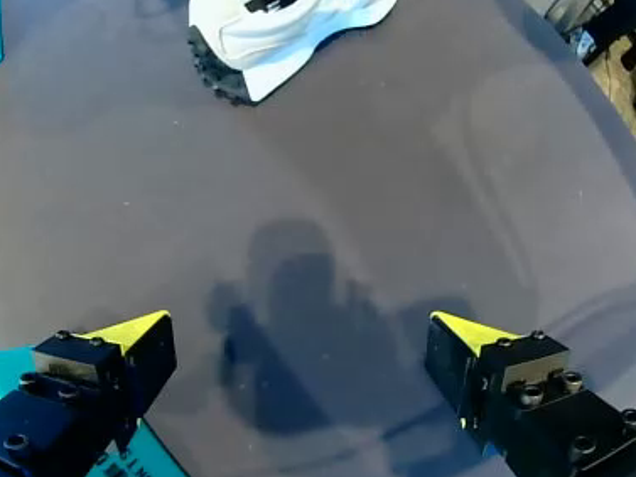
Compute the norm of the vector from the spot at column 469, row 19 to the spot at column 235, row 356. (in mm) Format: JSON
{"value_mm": 428}

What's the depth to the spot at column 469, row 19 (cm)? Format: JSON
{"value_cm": 32.9}

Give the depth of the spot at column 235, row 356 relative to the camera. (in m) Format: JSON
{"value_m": 0.279}

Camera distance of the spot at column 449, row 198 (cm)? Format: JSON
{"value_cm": 30.2}

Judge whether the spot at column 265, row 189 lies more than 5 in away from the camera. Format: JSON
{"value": true}

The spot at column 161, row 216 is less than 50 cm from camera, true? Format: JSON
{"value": true}

